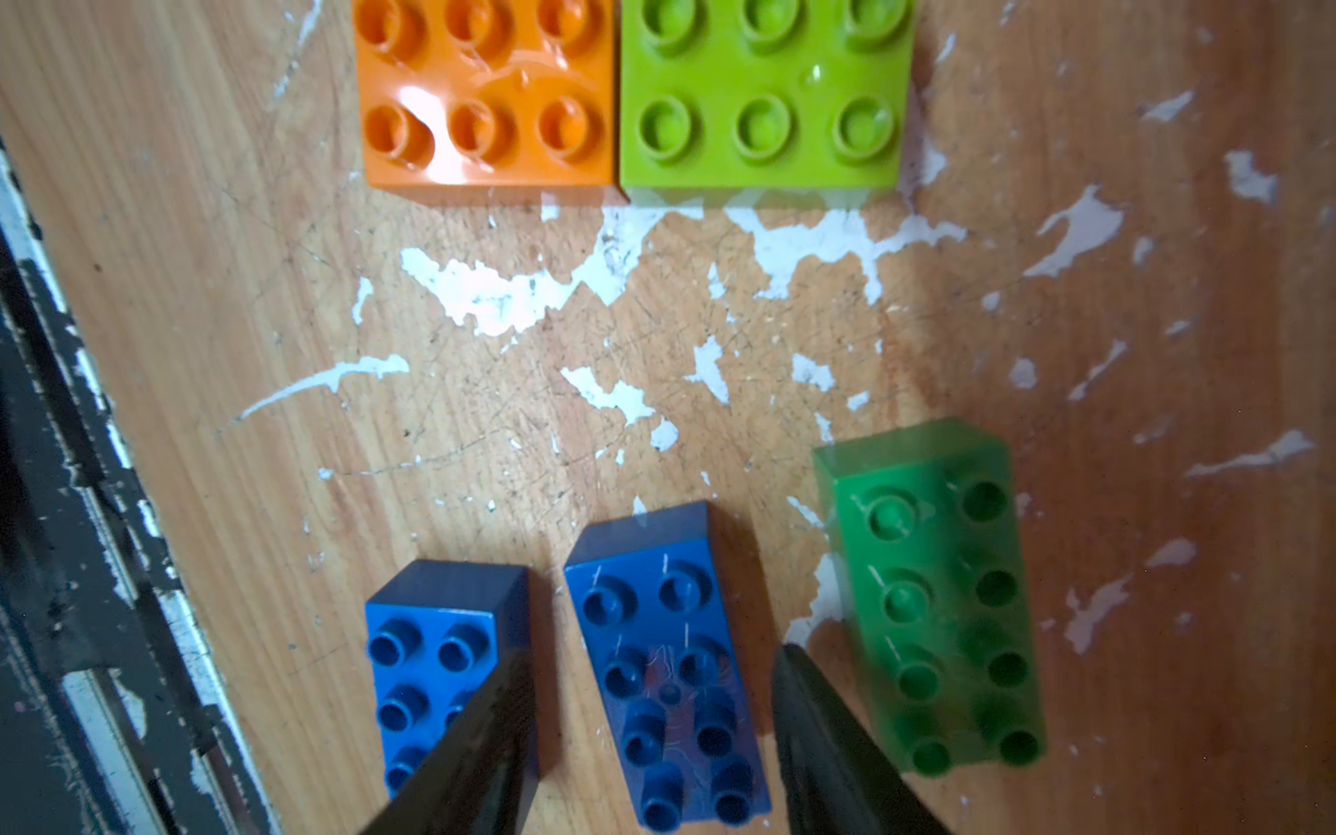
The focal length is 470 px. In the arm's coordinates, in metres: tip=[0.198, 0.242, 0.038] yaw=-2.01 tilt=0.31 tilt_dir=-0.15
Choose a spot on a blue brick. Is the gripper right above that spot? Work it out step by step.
Blue brick: at (650, 599)
Where the gripper would land: (660, 657)
Offset right in the picture: about -0.003 m
Offset up in the picture: about 0.013 m
Picture right, in the arm's axes = (cos(yaw), sin(yaw)) = (cos(-2.01), sin(-2.01)) = (-0.425, -0.905)
Picture up, in the arm's axes = (-sin(yaw), cos(yaw)) = (0.905, -0.425)
Move = offset right * picture right + offset up * picture up = -0.003 * (-0.425, -0.905) + 0.013 * (0.905, -0.425) = (0.013, -0.003) m
Target = tip + move = (0.198, 0.242) + (0.013, -0.003) = (0.211, 0.239) m
Distance to move = sqrt(0.013^2 + (-0.003)^2) = 0.013 m
Lined up (within 0.02 m)? 0.013 < 0.02, so yes
